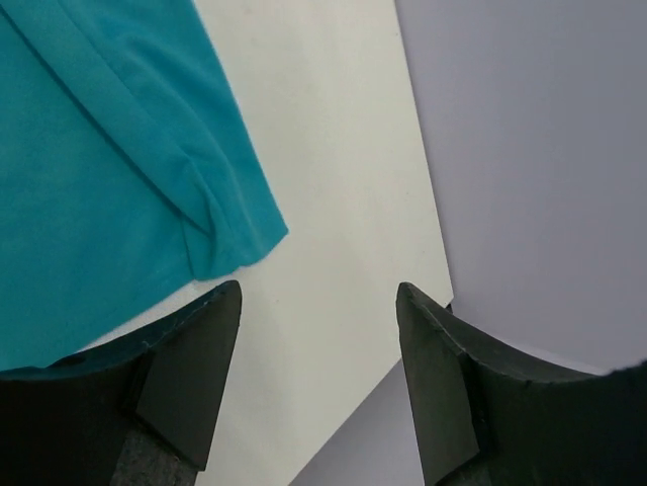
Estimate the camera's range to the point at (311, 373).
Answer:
33.1 cm
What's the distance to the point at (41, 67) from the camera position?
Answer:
17.7 cm
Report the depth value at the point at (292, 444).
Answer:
32.9 cm
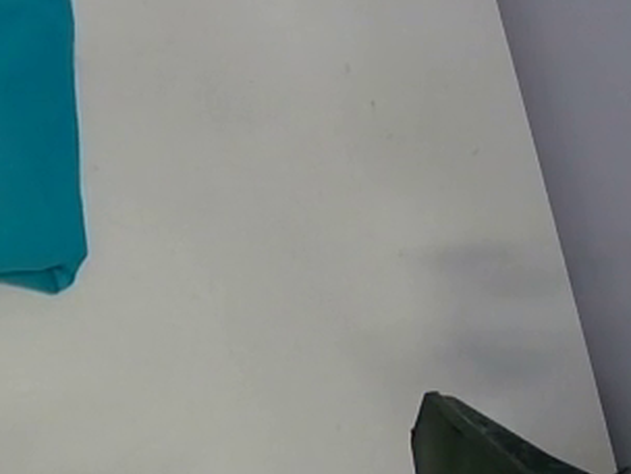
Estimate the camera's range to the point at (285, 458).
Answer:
49.9 cm
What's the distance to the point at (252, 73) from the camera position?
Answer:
57.3 cm
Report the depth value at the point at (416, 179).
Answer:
69.5 cm
